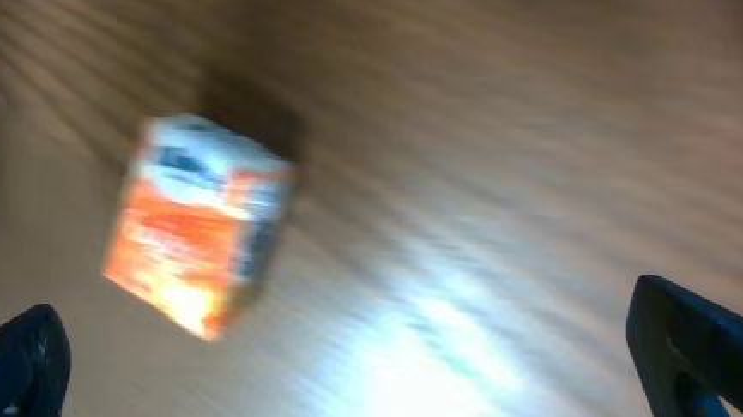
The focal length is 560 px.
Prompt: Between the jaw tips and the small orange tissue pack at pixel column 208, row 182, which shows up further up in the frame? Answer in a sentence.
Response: In the frame, the small orange tissue pack at pixel column 208, row 182 appears further up.

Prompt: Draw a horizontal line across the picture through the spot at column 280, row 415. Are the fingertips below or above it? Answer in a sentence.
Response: The fingertips appear above the spot at column 280, row 415 in the picture.

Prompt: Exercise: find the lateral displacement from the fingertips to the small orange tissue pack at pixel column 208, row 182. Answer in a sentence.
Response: To line the gripper up with the small orange tissue pack at pixel column 208, row 182, it needs to move 46 mm left.

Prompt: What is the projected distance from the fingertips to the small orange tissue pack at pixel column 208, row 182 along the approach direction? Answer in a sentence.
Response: In the gripper's forward direction, the gap from the tips to the small orange tissue pack at pixel column 208, row 182 measures 108 mm.

